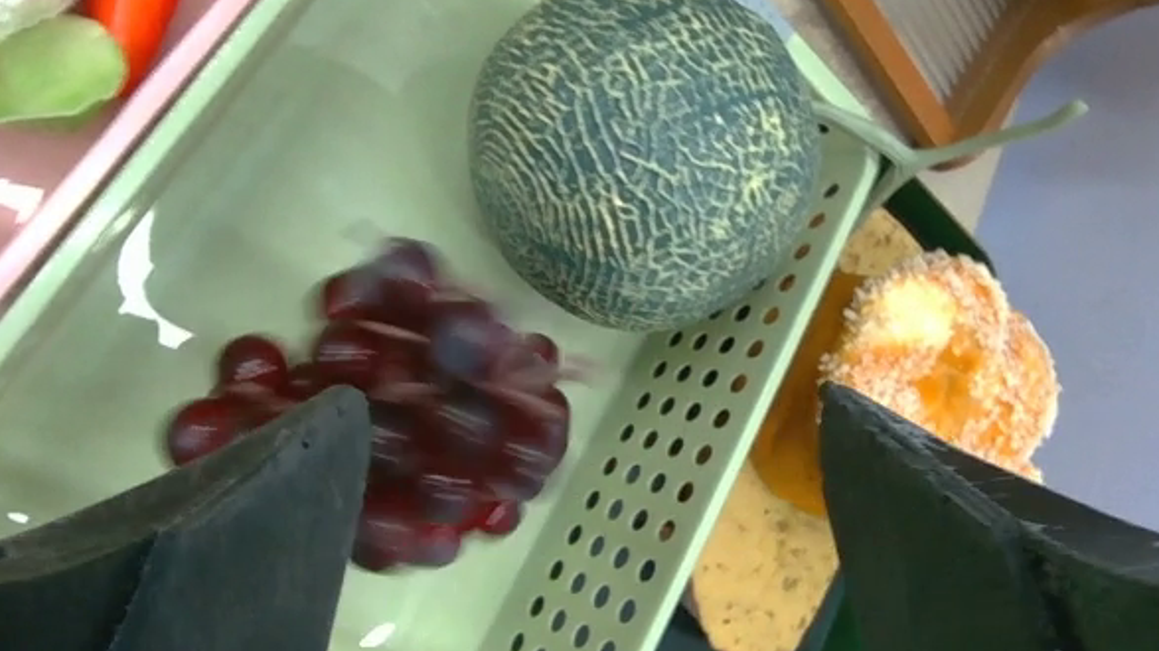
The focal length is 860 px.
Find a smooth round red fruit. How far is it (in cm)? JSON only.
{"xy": [253, 356], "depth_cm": 22.9}
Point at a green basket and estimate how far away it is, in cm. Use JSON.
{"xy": [307, 146], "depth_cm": 30.1}
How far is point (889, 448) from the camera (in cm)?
11.4
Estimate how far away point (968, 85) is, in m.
0.486
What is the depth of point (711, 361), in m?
0.327
